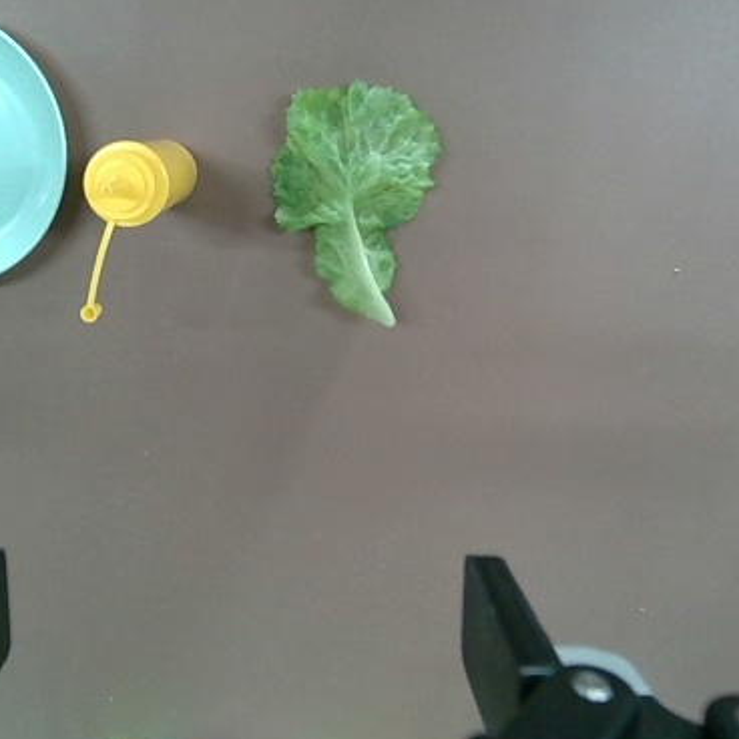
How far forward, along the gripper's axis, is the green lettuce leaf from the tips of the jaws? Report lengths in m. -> 0.399 m
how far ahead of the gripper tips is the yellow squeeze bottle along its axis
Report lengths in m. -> 0.270 m
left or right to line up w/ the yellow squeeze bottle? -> left
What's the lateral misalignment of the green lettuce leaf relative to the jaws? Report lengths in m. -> right by 0.060 m
